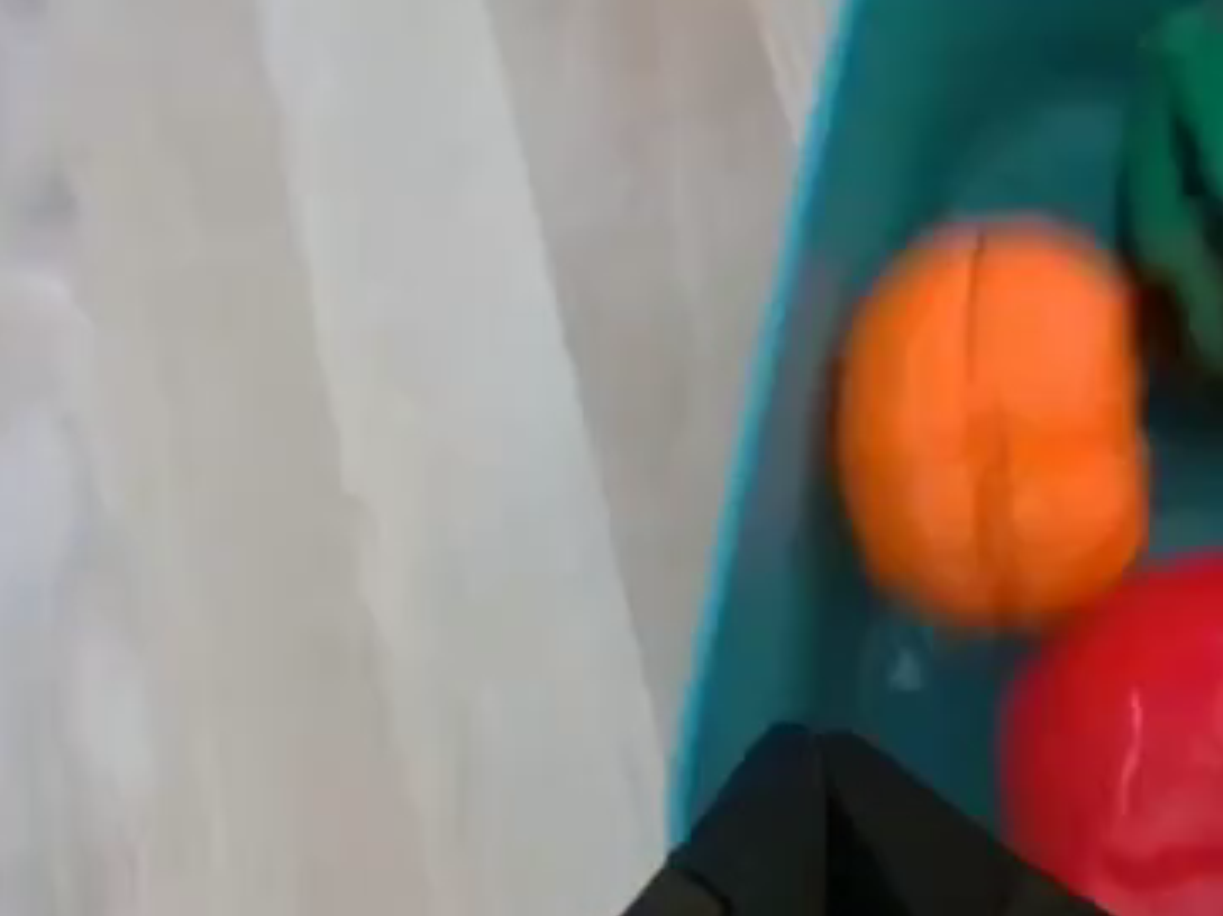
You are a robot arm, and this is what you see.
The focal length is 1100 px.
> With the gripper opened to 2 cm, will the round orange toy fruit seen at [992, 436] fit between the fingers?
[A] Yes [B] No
[B] No
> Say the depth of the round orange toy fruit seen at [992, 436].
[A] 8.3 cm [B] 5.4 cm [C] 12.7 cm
[C] 12.7 cm
